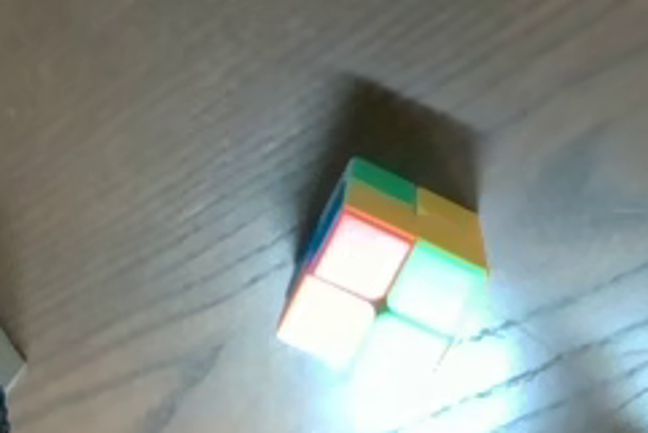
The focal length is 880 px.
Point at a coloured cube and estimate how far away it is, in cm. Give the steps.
Pixel: (393, 259)
Edge pixels: (311, 244), (462, 316)
Span in the image = √((462 − 311)² + (316 − 244)²) = 167 px
True span ≈ 5.1 cm
Depth = focal length × true span / span in the image = 880 × 5.1 / 167 = 26.9 cm
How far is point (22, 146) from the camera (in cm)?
31.5
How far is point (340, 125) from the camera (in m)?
0.304
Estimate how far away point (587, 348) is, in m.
0.321
